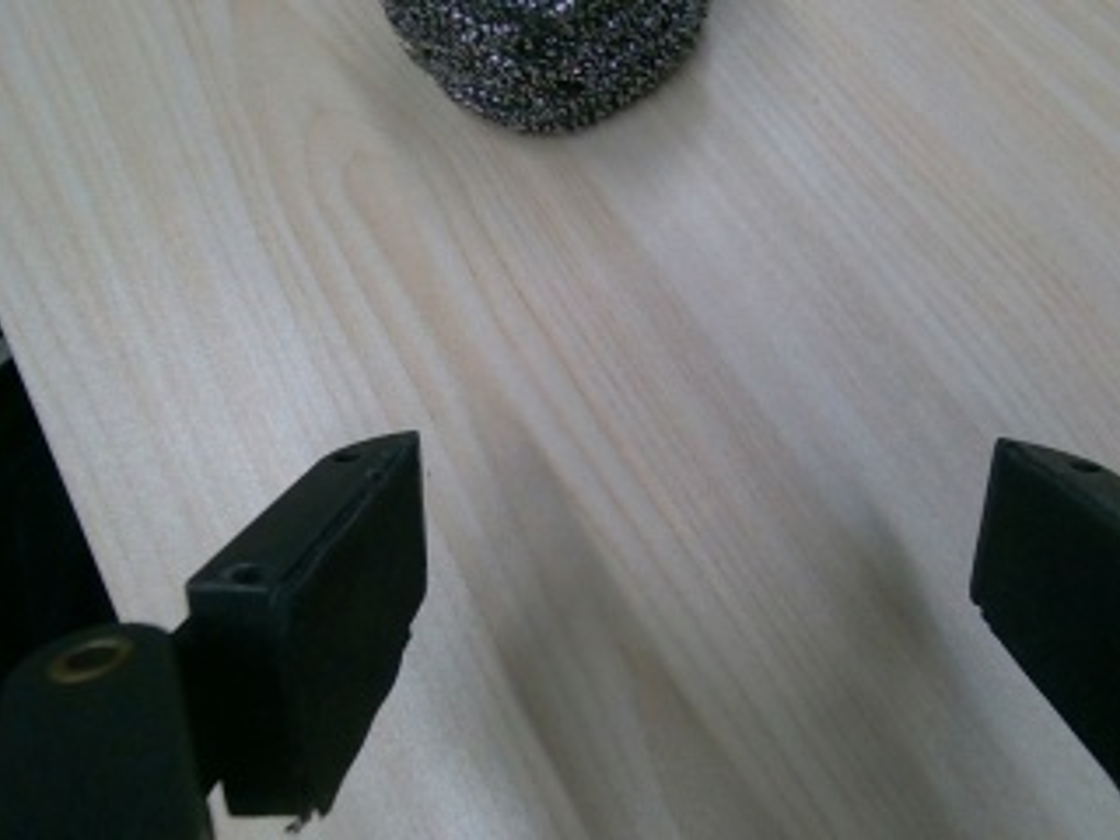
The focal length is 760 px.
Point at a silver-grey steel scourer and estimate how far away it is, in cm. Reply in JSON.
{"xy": [547, 61], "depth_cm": 12.4}
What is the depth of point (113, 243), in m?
0.144
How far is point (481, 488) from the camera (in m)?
0.128
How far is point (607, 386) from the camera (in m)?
0.131
